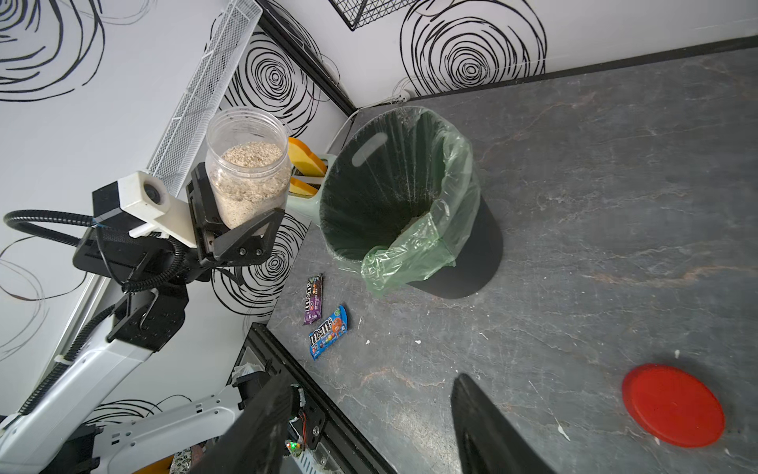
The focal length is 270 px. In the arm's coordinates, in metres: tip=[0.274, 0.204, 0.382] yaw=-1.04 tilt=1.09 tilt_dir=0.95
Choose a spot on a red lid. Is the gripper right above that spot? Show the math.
Red lid: at (669, 402)
Spot straight below the gripper: (542, 388)
Error right in the image ≈ 0.115 m
Error up in the image ≈ -0.010 m
Image right, in the arm's axes = (cos(yaw), sin(yaw)) = (cos(-1.04), sin(-1.04)) = (0.506, -0.862)
Image up, in the arm's axes = (-sin(yaw), cos(yaw)) = (0.862, 0.506)
Move = error right × image right + error up × image up = 0.115 × (0.506, -0.862) + (-0.010) × (0.862, 0.506) = (0.050, -0.104) m
Target = tip + move = (0.274, 0.204) + (0.050, -0.104) = (0.324, 0.100) m
Length of the move = √(0.050² + (-0.104)²) = 0.115 m
Lined up (within 0.02 m)? 0.115 ≥ 0.02, so no
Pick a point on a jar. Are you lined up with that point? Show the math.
Jar: at (248, 190)
Spot straight below the gripper: (542, 388)
Error right in the image ≈ -0.154 m
Error up in the image ≈ 0.153 m
Image right, in the arm's axes = (cos(yaw), sin(yaw)) = (cos(-1.04), sin(-1.04)) = (0.506, -0.862)
Image up, in the arm's axes = (-sin(yaw), cos(yaw)) = (0.862, 0.506)
Move = error right × image right + error up × image up = -0.154 × (0.506, -0.862) + 0.153 × (0.862, 0.506) = (0.054, 0.210) m
Target = tip + move = (0.274, 0.204) + (0.054, 0.210) = (0.328, 0.414) m
Length of the move = √(0.054² + 0.210²) = 0.217 m
Lined up (within 0.02 m)? 0.217 ≥ 0.02, so no
